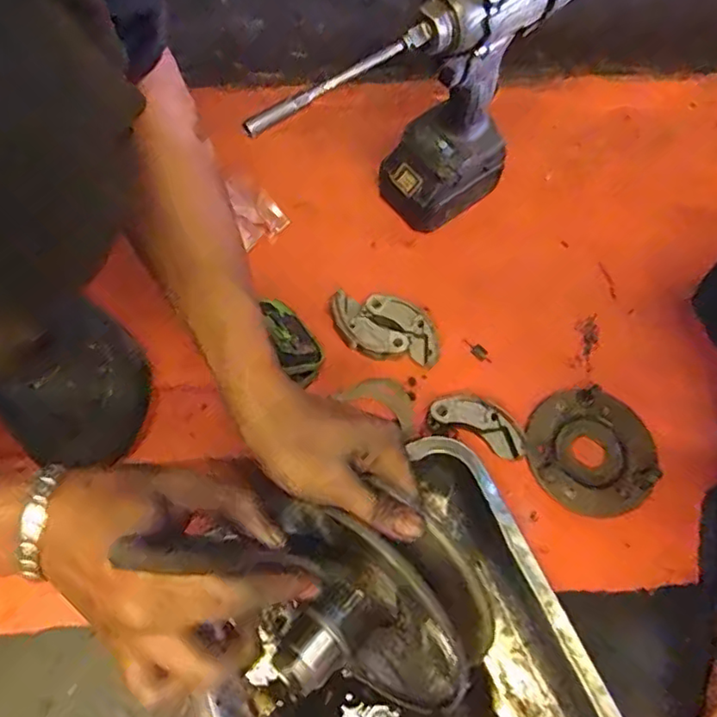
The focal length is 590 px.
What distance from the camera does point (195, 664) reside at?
0.273m

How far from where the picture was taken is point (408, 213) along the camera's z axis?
0.605 metres

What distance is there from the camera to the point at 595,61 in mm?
683

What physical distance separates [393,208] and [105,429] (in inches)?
13.73

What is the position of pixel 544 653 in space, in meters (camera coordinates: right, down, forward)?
(0.136, 0.215, 0.446)

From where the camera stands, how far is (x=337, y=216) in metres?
0.609

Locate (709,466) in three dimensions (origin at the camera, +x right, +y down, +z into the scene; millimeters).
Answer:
(296, 90, 509)

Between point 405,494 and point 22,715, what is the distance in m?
0.333

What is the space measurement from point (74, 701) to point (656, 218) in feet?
2.233

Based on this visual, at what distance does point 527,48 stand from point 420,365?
0.434 meters

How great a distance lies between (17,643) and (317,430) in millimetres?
309

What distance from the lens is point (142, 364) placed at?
0.516 meters

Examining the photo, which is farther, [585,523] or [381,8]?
[381,8]

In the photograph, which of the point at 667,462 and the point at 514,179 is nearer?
the point at 667,462

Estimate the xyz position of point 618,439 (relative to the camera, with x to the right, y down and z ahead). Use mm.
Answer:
(224, 69, 518)

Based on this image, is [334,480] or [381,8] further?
[381,8]

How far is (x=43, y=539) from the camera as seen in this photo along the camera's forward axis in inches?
11.12

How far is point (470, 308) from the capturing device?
571 mm

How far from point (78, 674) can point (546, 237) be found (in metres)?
0.566

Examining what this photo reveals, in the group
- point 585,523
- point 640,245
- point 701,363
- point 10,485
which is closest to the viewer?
point 10,485

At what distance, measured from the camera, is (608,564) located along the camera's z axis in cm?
48.2

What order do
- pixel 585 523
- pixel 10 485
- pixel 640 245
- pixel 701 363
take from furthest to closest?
pixel 640 245
pixel 701 363
pixel 585 523
pixel 10 485

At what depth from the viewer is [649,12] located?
609mm
